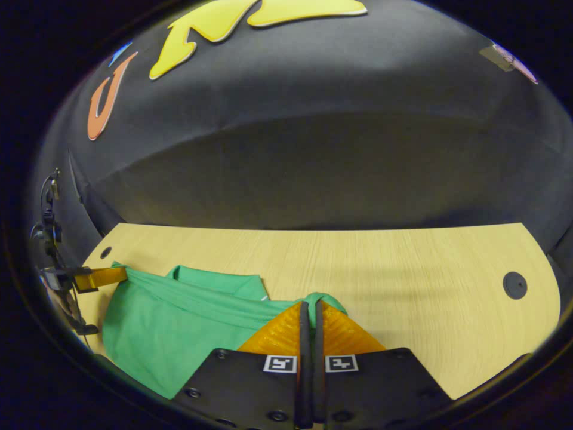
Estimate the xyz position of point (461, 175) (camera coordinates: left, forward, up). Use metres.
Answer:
(-0.225, 0.166, 0.061)

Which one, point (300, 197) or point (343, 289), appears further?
point (300, 197)

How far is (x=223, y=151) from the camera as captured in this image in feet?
0.761

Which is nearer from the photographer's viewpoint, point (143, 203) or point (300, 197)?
point (300, 197)

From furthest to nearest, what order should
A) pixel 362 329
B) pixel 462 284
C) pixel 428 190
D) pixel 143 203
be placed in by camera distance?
pixel 143 203, pixel 428 190, pixel 462 284, pixel 362 329

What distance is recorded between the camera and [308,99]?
16.5cm

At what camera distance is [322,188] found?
0.783ft

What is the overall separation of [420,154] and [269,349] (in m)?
0.246

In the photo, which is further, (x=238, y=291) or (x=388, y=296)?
(x=238, y=291)

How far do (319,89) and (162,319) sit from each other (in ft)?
1.148

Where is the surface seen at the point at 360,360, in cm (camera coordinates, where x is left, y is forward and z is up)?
(-2.9, 5.4, -7.0)

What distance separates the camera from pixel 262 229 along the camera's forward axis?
0.318 m

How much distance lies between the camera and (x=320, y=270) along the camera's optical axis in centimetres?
21.6

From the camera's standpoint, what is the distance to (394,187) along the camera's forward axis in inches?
8.28

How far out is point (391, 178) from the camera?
0.670 feet

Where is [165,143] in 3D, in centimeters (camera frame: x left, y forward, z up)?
(19.6, 24.1, 12.8)

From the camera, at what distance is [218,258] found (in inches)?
10.64

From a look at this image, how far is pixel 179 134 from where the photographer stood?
22.6 centimetres

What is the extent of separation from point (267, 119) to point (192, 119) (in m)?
0.112

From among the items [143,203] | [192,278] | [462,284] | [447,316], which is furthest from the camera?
[143,203]

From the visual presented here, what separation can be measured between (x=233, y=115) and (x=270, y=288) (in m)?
0.235

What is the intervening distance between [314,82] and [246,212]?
0.229m

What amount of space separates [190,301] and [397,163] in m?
0.311
